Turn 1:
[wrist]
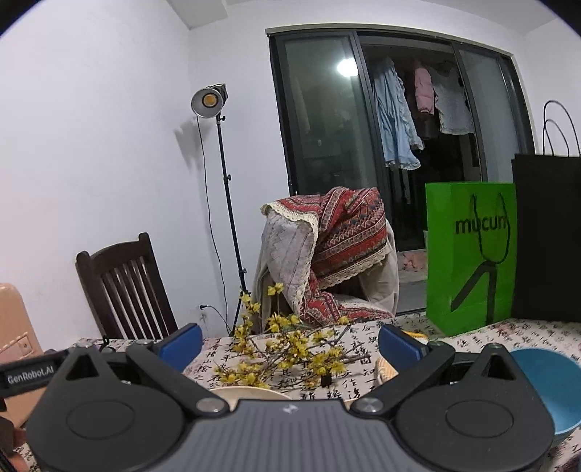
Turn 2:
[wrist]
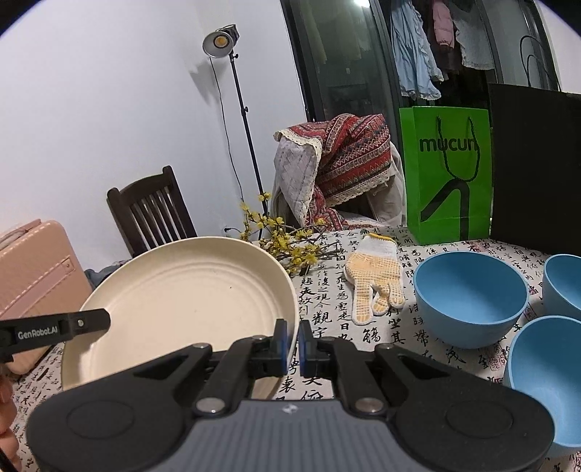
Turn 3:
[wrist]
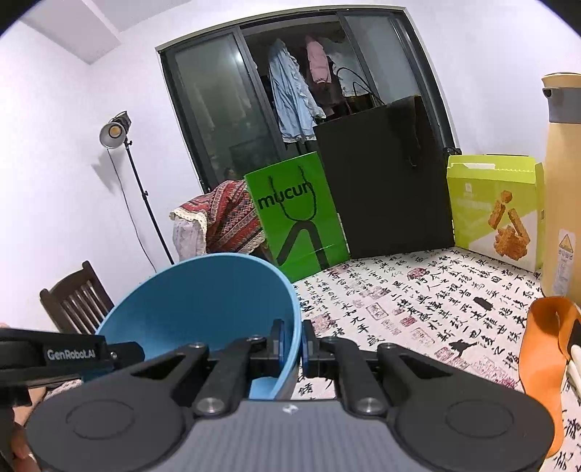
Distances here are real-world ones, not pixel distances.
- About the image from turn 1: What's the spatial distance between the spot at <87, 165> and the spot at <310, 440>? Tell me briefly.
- Around 39.8 inches, point to point.
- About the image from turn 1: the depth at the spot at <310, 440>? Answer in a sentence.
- It's roughly 1.7 inches from the lens.
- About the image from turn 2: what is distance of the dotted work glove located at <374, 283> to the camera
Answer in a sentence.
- Its depth is about 15.4 inches.
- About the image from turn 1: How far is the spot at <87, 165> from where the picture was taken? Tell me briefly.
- Looks like 26.7 inches.
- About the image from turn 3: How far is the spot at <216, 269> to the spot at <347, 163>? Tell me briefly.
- ~18.5 inches
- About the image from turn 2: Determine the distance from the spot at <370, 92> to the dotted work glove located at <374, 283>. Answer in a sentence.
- It's about 70.1 inches.
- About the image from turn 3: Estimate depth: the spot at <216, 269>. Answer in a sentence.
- The spot at <216, 269> sits about 7.2 inches away.
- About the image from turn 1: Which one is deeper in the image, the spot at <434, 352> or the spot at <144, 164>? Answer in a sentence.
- The spot at <144, 164> is further.
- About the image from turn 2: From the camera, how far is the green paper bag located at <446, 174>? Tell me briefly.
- 16.7 inches from the camera.
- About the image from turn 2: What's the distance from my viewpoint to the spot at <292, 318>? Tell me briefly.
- Depth: 5.9 inches.
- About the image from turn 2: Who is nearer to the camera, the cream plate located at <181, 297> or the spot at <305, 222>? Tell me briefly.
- Looks like the cream plate located at <181, 297>.
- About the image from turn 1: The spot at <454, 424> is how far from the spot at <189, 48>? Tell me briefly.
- About 92.0 inches, straight-line.
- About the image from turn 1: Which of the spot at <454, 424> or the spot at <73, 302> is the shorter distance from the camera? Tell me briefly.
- The spot at <454, 424>, it seems.
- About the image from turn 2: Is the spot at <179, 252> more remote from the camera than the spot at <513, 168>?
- no
